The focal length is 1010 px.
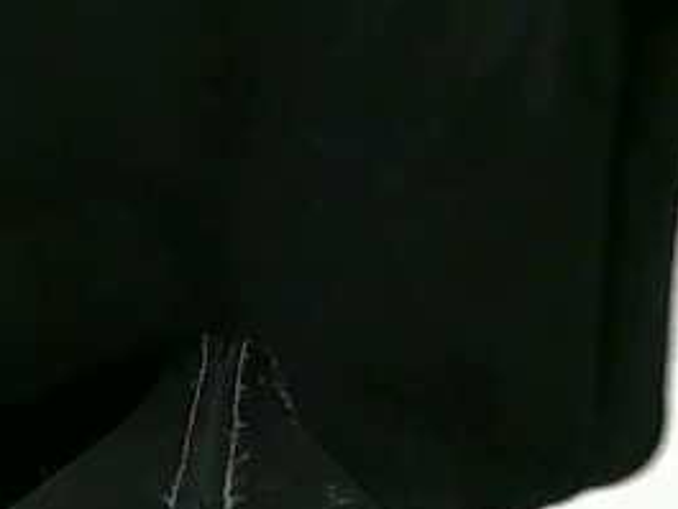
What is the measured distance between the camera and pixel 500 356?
0.751 ft

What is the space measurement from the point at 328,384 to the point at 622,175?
11.0 centimetres

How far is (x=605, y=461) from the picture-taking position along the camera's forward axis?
11.23 inches

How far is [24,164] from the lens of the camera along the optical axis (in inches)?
5.28

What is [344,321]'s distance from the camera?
0.189 m

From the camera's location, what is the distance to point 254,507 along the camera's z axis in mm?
83

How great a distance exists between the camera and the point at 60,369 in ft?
0.474

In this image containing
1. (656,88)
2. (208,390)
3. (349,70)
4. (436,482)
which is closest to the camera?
(208,390)

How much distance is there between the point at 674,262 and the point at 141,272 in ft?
0.585

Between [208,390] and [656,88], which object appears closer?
[208,390]

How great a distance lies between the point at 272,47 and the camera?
0.164 meters

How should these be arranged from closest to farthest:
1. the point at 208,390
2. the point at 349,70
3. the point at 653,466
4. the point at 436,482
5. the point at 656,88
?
the point at 208,390 → the point at 349,70 → the point at 436,482 → the point at 656,88 → the point at 653,466

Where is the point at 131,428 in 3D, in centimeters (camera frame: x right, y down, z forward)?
(-2.2, 1.8, 10.5)

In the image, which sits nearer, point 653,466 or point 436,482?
point 436,482

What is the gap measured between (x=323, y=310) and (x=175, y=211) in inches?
1.60

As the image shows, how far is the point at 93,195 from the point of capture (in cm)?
14.3

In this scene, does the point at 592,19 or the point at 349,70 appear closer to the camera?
the point at 349,70

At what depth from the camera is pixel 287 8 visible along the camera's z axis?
0.165 m

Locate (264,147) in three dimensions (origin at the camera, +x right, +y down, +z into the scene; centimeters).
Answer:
(-1.2, -1.8, 16.6)

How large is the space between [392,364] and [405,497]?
32 mm

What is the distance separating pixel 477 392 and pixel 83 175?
0.381 ft

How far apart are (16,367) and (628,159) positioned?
0.173 metres

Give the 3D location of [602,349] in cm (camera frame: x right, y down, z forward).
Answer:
(6.8, 2.5, 26.8)
